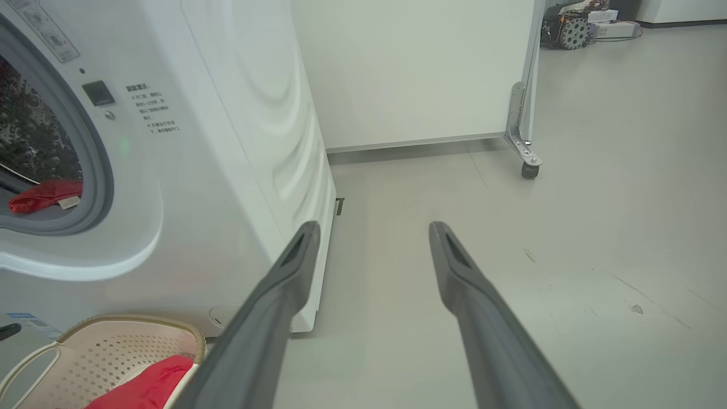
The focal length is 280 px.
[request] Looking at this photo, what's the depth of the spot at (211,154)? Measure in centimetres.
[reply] around 26.6 cm
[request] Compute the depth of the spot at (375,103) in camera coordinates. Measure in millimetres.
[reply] around 809 mm
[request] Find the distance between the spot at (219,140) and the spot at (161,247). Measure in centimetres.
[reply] around 17.4 cm
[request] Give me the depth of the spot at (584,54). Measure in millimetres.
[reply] around 1653 mm
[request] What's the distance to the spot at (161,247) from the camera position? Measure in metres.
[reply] around 0.346 m
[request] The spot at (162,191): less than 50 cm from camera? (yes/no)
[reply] yes
